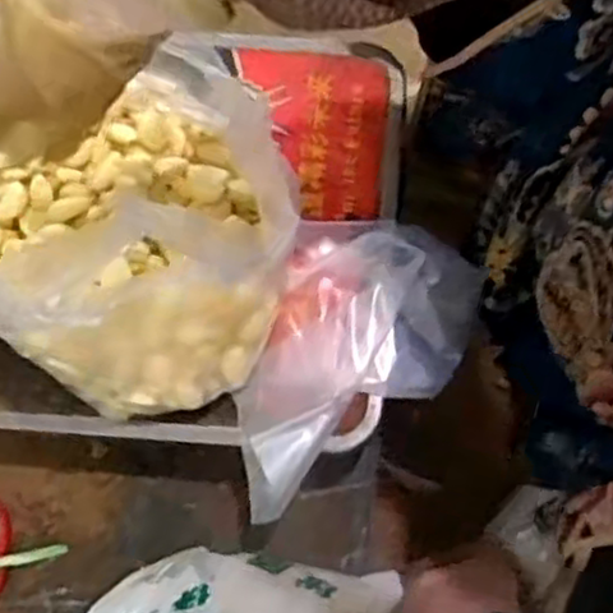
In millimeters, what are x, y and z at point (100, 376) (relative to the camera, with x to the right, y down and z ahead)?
(-131, 45, 562)

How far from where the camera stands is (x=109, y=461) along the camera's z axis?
27.43 inches

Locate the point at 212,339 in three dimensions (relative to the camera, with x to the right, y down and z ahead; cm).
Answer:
(-6.0, 2.1, 56.4)

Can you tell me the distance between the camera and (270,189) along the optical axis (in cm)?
58.4

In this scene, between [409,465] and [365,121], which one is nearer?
[365,121]

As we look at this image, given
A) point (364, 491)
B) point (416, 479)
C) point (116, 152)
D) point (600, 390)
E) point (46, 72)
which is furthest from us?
point (416, 479)

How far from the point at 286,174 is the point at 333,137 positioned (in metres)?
0.059

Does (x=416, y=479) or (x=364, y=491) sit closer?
(x=364, y=491)

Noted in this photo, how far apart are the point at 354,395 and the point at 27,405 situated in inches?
8.91

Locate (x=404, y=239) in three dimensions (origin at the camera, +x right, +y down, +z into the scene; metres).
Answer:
(0.067, -0.046, 0.602)

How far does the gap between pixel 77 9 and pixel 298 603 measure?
1.246 feet

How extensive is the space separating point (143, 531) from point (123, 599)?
5.39 inches

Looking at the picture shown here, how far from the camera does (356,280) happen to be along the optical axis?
604 millimetres

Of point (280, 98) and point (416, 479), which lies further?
point (416, 479)

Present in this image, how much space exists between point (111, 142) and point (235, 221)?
10.0cm

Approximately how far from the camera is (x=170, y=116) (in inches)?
23.68

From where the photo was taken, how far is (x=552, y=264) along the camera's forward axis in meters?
0.542

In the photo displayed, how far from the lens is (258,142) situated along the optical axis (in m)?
0.599

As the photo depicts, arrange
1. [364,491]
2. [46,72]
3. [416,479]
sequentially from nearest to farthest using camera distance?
1. [46,72]
2. [364,491]
3. [416,479]

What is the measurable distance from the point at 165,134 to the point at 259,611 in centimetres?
31.9

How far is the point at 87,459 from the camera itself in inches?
27.44

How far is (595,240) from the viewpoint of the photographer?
520 millimetres

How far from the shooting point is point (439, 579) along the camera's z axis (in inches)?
27.88
